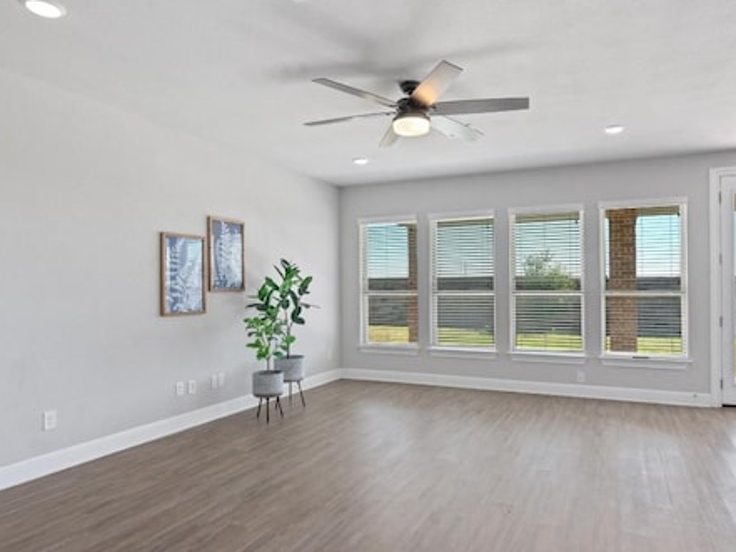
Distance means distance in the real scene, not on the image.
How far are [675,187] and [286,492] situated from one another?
5.17 meters

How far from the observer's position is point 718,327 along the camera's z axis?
200 inches

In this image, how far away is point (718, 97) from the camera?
3653 millimetres

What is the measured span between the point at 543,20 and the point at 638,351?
4.22 metres

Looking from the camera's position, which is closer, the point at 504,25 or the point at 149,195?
the point at 504,25

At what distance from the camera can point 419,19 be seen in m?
2.72

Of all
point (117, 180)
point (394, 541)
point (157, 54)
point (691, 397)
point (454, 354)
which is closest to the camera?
point (394, 541)

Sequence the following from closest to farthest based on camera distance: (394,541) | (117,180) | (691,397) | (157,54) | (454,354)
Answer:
(394,541) < (157,54) < (117,180) < (691,397) < (454,354)

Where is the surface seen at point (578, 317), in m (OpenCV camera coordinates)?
(2.62, 0.52, 5.80)

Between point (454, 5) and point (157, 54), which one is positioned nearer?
point (454, 5)

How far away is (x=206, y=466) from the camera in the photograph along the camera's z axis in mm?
3763

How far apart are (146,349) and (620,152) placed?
523cm

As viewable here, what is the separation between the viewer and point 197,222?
501 cm

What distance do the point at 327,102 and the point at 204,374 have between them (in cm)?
292

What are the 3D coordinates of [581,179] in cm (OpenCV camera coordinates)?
(263, -118, 581)

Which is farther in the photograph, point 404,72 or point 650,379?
point 650,379

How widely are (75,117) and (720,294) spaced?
6.40 m

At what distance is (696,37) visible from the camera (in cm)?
281

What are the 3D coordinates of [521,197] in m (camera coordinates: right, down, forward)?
(2.00, -1.00, 6.16)

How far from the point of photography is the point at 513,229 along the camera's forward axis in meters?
6.23

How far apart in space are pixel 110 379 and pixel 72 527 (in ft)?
4.90

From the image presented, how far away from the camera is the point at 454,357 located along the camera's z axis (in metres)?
6.49

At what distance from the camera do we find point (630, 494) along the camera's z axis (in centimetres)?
296
